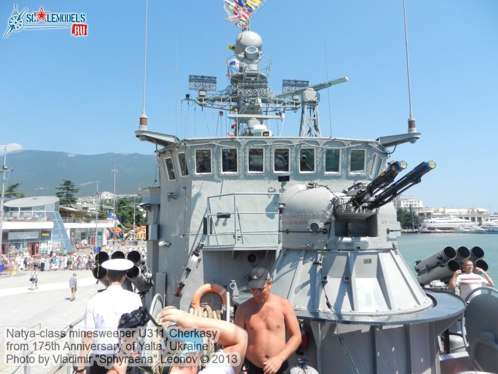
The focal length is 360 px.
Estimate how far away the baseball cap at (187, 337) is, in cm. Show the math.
Endpoints: (167, 333), (203, 334)
Actual span ≈ 17.2 cm
Span in pixels = √((203 - 167)² + (334 - 333)²) = 36 px
Distance = focal length · actual span / span in pixels = 360 · 17.2 / 36 = 172.0 cm
